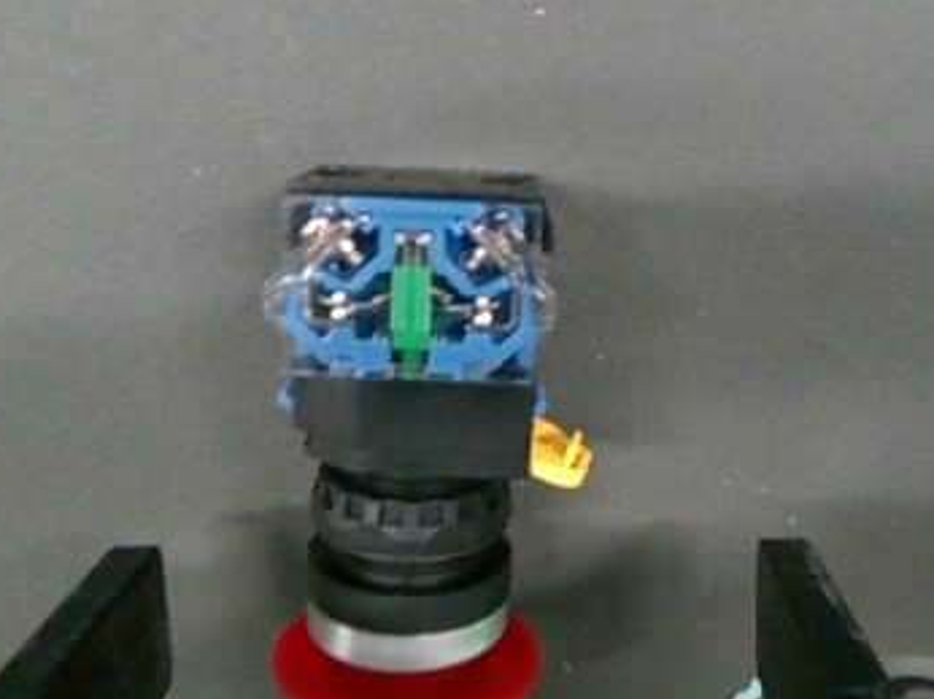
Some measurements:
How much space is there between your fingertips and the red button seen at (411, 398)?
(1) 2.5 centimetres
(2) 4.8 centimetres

2

